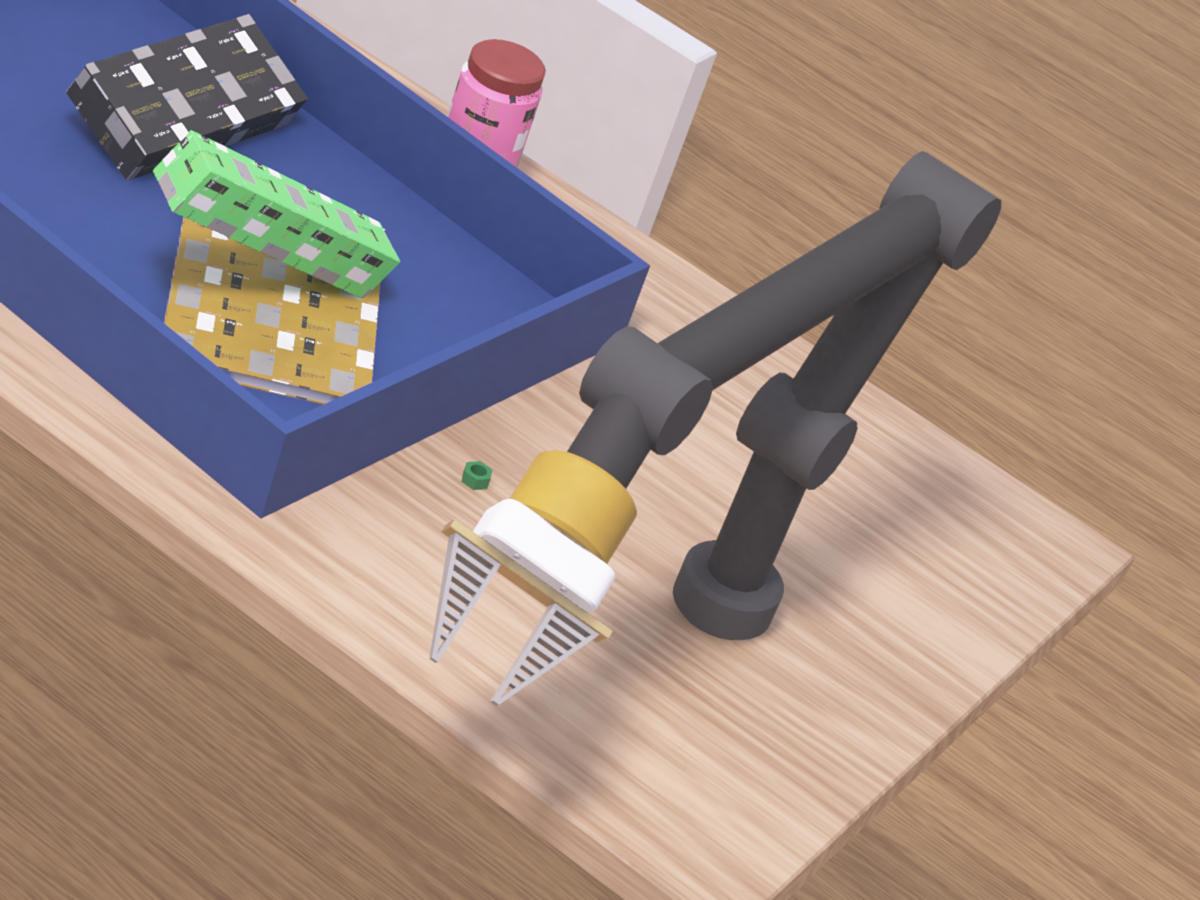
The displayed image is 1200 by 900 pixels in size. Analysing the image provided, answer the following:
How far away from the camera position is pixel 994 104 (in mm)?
4519

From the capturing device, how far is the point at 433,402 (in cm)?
206.0

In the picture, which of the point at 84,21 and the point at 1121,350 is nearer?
the point at 84,21

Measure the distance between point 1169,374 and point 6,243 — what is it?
2.35m

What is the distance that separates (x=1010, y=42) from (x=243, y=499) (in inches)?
116.59

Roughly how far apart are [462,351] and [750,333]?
1.054ft

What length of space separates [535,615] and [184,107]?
21.12 inches

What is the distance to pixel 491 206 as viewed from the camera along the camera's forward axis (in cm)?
227.6

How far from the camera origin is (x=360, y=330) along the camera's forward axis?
84.18 inches

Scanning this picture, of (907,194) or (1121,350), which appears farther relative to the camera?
(1121,350)

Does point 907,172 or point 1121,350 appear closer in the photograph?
point 907,172

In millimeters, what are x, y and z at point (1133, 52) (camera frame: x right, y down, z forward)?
(880, -656, 4807)

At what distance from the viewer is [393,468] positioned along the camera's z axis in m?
2.05

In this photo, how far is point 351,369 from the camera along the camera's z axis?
82.61 inches

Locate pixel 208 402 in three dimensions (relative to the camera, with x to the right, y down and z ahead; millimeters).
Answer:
(-263, -32, 1957)

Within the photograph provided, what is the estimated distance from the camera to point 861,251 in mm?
1848

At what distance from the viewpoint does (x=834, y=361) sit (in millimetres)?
1912
